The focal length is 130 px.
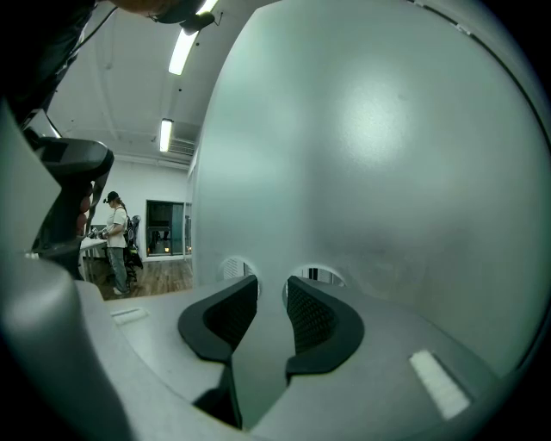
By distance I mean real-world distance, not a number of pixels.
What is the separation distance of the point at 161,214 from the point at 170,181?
38.93 inches

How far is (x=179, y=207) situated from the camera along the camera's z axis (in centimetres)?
328.5

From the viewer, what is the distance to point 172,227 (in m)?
3.14

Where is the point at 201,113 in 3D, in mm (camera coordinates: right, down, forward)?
(-1631, -2227, 2202)

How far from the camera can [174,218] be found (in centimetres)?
318.9

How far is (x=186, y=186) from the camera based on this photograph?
3.30 meters

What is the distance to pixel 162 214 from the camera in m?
2.99

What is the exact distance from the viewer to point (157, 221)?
290.8cm

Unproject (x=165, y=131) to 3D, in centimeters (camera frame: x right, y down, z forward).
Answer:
(-194.3, -146.4, 164.0)

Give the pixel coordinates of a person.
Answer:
(116, 245)

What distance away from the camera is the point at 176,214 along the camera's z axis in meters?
3.22

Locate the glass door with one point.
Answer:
[379,156]

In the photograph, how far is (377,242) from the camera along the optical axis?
114 millimetres
